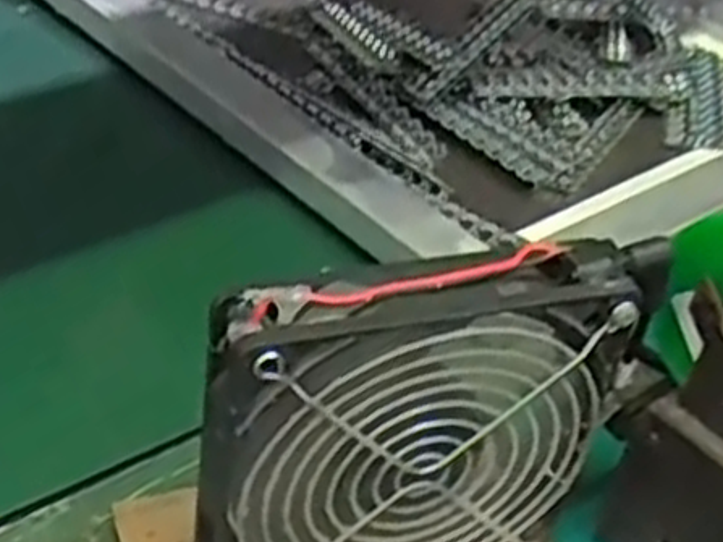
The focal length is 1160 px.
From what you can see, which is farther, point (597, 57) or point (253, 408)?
point (597, 57)

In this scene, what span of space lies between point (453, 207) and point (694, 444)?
0.737 ft

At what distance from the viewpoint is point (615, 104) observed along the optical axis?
647mm

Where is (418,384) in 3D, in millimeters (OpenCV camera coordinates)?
(15, 31, 322)

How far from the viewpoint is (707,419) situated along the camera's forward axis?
370 mm

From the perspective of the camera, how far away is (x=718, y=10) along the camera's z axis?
2.465ft

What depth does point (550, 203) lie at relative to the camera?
58.9cm

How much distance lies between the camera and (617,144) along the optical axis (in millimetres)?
636

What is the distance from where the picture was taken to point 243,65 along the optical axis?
633 mm

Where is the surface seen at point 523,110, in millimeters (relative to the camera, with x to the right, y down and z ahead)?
(85, -84, 633)

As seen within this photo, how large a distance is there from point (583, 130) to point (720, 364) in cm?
30.0

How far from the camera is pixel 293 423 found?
31.0 cm

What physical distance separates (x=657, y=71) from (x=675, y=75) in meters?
0.012

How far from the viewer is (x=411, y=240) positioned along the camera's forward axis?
1.691 feet

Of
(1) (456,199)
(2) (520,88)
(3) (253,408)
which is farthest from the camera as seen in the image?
(2) (520,88)

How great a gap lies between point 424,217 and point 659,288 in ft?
0.667

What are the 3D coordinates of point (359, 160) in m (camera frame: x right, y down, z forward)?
(-0.001, -0.052, 0.568)

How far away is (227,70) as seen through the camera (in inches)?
24.57

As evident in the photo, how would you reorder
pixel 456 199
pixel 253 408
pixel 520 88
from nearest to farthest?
pixel 253 408
pixel 456 199
pixel 520 88

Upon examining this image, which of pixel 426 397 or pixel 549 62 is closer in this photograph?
pixel 426 397

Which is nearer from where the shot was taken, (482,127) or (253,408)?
(253,408)

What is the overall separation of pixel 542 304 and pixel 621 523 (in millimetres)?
120

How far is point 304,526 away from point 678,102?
413 mm
